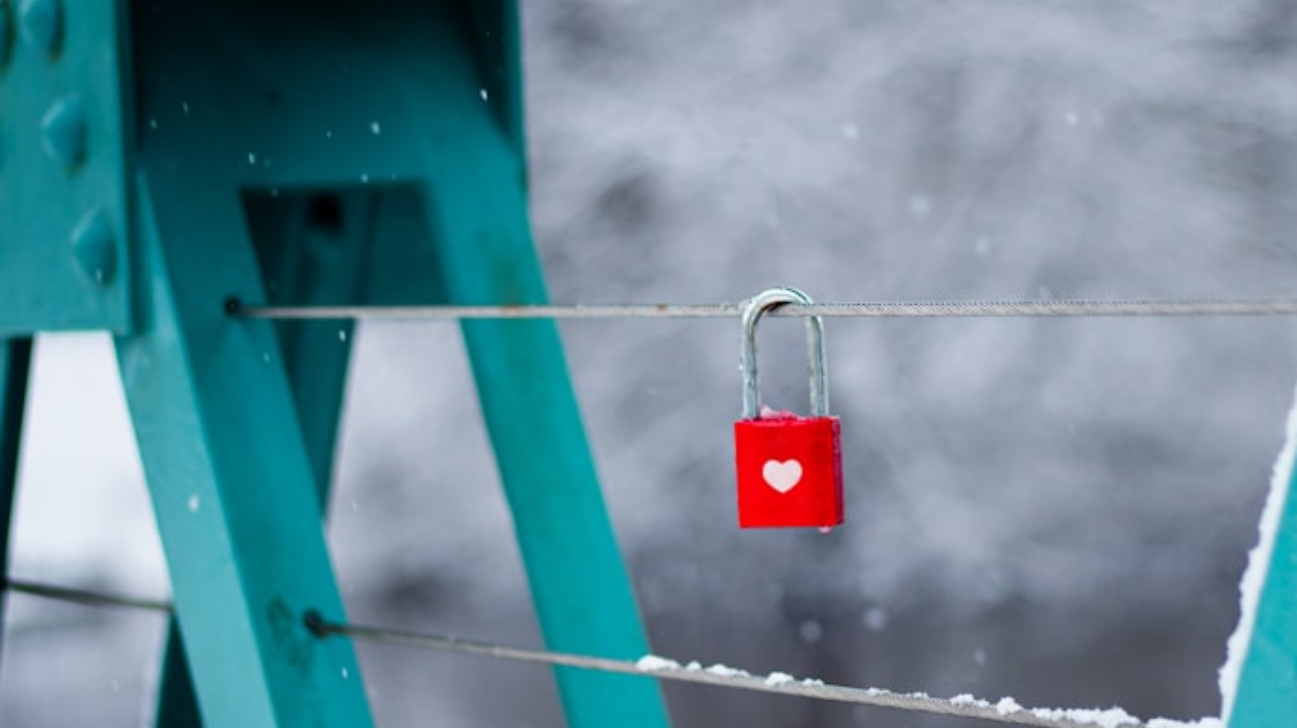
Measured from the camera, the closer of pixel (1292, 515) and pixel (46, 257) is pixel (1292, 515).
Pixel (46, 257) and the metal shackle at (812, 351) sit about 1 ft from each other.
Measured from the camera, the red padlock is 4 ft away.
